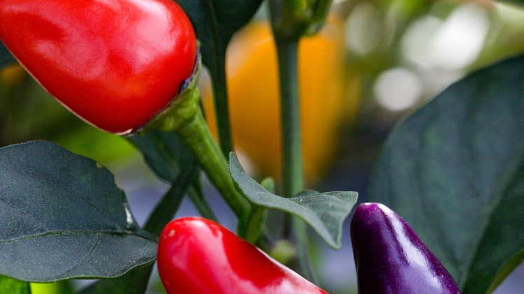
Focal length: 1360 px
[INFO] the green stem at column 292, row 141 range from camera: 7.5 inches.
